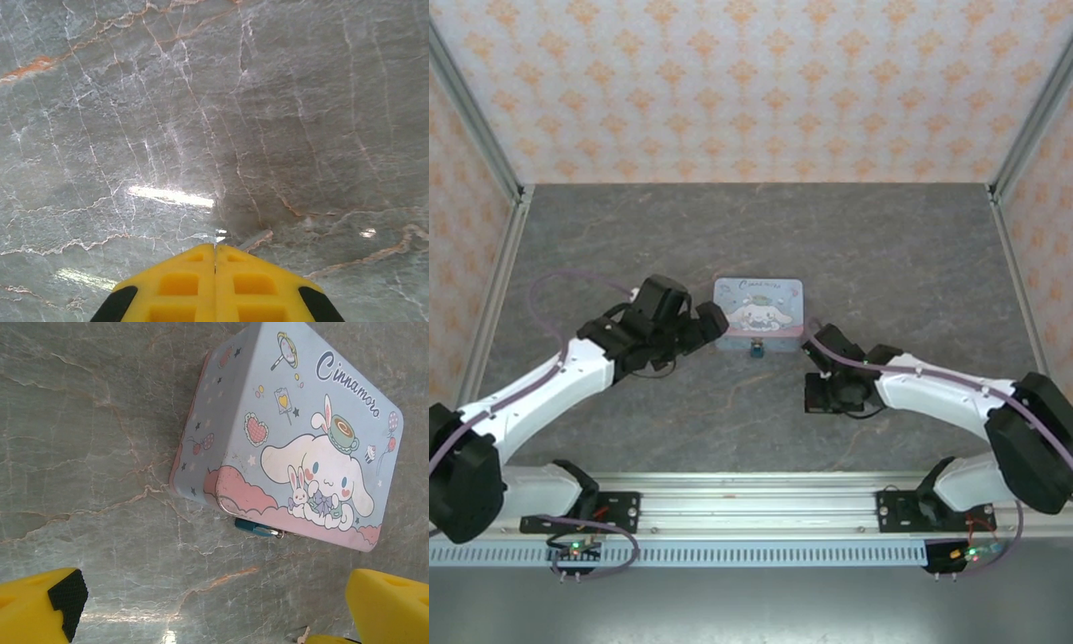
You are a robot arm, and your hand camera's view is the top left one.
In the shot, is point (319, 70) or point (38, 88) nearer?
point (319, 70)

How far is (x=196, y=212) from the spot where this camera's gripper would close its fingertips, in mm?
22

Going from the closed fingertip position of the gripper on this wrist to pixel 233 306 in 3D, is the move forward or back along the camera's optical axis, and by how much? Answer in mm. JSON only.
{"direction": "back", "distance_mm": 37}

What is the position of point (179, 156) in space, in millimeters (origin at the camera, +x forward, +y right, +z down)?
(105, -15, -1)

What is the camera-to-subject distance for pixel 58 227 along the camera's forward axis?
5.12 inches

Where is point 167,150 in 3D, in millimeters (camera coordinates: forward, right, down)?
(106, -20, -3)

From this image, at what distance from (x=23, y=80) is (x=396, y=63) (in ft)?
0.481

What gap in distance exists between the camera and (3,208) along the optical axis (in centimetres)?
13.7

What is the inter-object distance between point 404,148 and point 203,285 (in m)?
0.076

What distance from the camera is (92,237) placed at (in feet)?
0.414

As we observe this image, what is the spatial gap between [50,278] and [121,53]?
124 mm

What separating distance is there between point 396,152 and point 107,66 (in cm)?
11.0

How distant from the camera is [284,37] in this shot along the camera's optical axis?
0.087m

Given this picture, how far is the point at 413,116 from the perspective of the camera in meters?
0.083

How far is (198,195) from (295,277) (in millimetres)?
51

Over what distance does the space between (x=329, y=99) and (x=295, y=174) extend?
0.029m

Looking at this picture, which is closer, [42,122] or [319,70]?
[319,70]

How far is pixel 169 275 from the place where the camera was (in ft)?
0.232

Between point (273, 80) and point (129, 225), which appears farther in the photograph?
point (129, 225)

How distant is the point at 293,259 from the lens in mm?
103

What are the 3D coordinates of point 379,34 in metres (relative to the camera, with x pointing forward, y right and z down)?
(0.080, 0.050, -0.038)

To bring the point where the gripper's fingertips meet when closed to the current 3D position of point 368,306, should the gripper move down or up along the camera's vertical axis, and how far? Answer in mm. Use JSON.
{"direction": "down", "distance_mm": 22}

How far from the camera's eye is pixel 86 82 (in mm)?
108

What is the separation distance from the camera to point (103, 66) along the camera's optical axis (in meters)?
0.105

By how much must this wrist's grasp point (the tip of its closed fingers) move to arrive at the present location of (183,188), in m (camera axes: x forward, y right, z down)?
(0.015, -0.014, -0.023)
